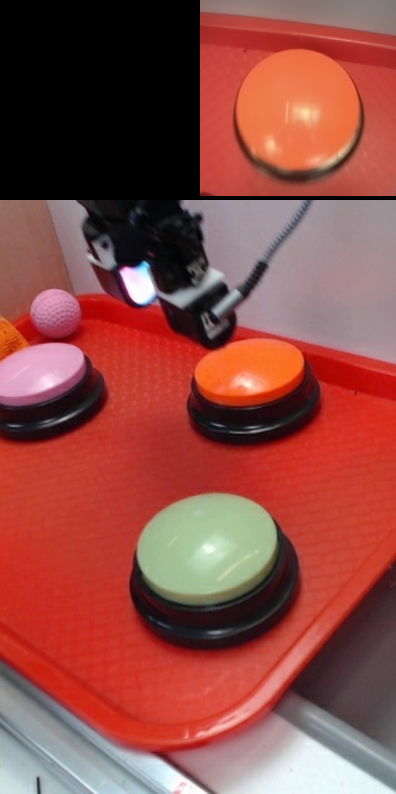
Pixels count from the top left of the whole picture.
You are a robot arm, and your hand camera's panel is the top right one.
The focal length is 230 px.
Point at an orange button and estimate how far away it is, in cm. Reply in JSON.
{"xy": [297, 111], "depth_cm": 12.7}
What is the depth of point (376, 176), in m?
0.15
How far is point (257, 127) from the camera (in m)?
0.13
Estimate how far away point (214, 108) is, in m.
0.16
